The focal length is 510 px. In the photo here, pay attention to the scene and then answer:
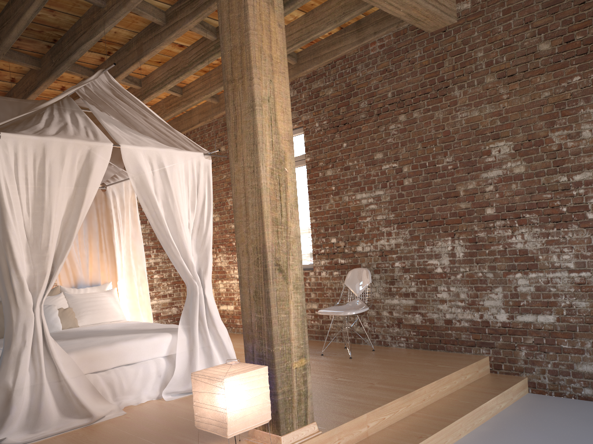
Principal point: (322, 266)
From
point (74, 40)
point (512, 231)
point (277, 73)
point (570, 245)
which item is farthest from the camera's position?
point (74, 40)

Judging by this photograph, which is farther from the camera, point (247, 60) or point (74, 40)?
point (74, 40)

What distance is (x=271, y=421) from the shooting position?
3009 mm

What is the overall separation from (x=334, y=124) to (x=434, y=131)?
1342mm

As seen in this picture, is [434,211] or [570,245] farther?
[434,211]

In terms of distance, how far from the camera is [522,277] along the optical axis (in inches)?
180

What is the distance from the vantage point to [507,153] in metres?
4.59

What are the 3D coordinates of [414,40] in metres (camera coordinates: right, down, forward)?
(0.92, -2.28, 5.14)

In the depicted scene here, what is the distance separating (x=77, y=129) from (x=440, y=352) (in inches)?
152

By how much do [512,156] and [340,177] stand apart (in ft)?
6.66

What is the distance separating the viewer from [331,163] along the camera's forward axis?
601 cm

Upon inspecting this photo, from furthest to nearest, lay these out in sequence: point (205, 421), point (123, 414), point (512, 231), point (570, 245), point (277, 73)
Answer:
point (512, 231)
point (570, 245)
point (123, 414)
point (277, 73)
point (205, 421)

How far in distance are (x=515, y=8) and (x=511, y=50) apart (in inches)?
13.7

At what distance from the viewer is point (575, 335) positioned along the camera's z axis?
431cm

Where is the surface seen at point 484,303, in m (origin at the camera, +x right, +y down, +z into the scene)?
(1.54, 0.36, 4.84)

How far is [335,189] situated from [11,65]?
385 cm

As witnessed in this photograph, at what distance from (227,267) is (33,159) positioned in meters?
4.04

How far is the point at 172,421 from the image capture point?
3.61m

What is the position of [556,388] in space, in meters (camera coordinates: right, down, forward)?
(2.05, 1.07, 4.45)

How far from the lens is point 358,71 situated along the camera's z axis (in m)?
5.65

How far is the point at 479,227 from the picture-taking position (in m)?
4.82

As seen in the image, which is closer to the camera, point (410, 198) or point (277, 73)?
point (277, 73)

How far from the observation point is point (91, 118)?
5046 mm
